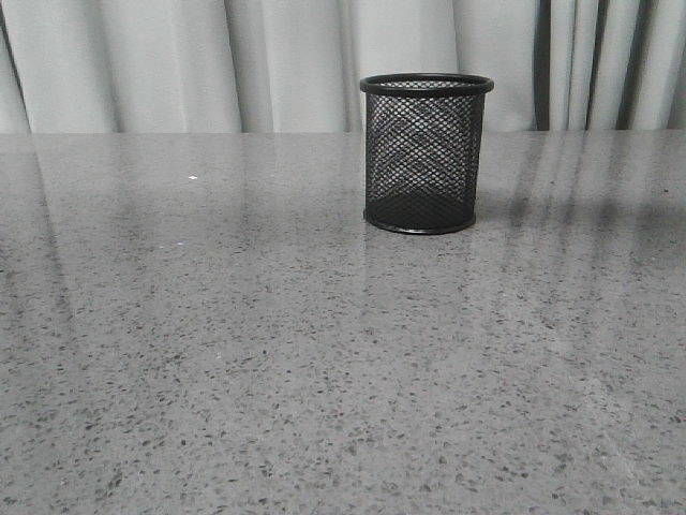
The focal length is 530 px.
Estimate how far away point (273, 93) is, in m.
0.665
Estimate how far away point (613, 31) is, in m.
0.657
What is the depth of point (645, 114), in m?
0.682
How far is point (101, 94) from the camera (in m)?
0.658
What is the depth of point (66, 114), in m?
0.664
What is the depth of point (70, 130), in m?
0.670
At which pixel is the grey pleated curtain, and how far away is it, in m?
(68, 67), 0.641 m
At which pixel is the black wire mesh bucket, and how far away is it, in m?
(423, 134), 0.332 m
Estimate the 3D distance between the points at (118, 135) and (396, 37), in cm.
37.5
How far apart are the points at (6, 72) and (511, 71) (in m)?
0.628
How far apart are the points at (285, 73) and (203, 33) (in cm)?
10.6
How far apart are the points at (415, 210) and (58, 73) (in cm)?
53.0
